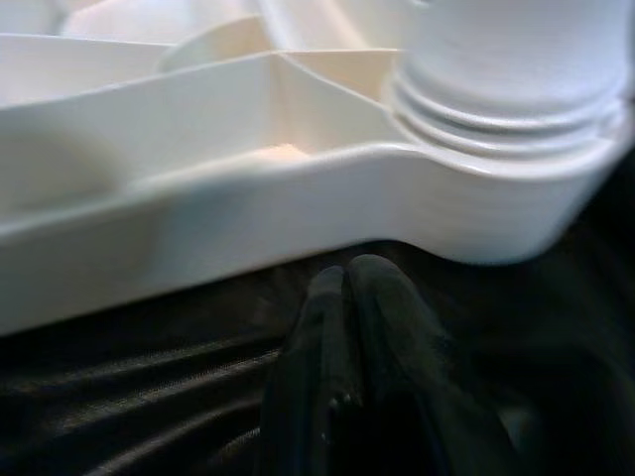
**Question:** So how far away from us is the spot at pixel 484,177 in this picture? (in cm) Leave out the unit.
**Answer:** 9.4

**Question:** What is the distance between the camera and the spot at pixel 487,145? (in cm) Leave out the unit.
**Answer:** 9.4

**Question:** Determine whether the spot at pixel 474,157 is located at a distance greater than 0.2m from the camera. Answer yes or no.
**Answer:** no

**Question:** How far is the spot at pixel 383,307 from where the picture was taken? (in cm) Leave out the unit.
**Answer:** 7.1

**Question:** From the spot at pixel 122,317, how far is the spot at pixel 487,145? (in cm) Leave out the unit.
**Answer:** 11.4

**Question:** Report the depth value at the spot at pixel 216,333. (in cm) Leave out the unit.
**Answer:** 11.6

